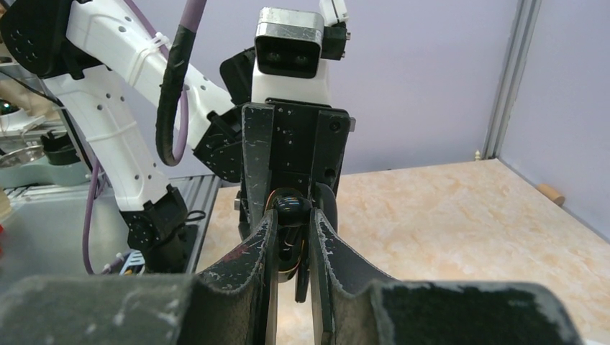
Need the farther of pixel (235,328) and pixel (524,128) from the camera. Reply in plain English.
Pixel (524,128) is further.
Need the farther of pixel (37,103) and pixel (101,180) from the camera. Reply in plain English.
Pixel (37,103) is further.
Is the gap between the camera and pixel (565,191) smaller than 200 cm? Return a boolean.
true
From the camera, how far is pixel (516,190)? No need to be exact. Reply in plain English.
That's 67 cm.
Estimate the camera's range to pixel (531,24). No need to be exact. Reply in plain English.
The depth is 67 cm.
dist pixel (524,128) to pixel (516,190)? No need to be exact. Reply in plain English.
17 cm
